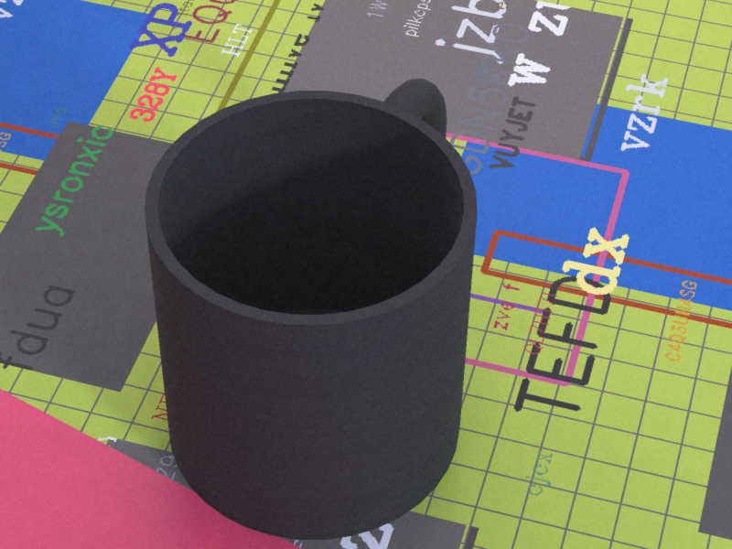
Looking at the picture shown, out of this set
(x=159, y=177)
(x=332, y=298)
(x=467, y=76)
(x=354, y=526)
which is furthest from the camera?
(x=467, y=76)

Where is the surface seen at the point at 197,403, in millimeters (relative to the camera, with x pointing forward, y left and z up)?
(423, 40, -30)

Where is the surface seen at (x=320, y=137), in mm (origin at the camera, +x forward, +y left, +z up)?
(445, 11, 34)

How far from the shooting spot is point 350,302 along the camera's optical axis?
0.49 m

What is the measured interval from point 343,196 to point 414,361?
2.61 inches

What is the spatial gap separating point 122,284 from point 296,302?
0.168 ft

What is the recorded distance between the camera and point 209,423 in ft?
1.39

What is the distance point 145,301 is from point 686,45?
0.649 ft

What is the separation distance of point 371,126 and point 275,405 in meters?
0.08

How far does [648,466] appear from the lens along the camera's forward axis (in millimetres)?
462

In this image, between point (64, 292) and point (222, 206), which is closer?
point (222, 206)

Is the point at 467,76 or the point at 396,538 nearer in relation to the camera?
the point at 396,538

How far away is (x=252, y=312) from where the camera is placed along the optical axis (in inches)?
15.29

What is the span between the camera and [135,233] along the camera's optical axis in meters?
0.52

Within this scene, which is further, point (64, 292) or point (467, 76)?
point (467, 76)

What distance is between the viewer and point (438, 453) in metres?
0.45

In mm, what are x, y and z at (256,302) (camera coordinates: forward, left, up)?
(483, 29, -7)

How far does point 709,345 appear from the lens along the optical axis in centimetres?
49.0

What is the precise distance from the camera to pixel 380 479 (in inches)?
17.04

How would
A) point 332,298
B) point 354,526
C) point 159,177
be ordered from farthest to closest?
point 332,298
point 354,526
point 159,177

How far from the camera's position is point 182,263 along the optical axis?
0.45 meters

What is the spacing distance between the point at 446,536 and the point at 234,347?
8.5cm

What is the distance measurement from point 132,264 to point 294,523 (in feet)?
0.34
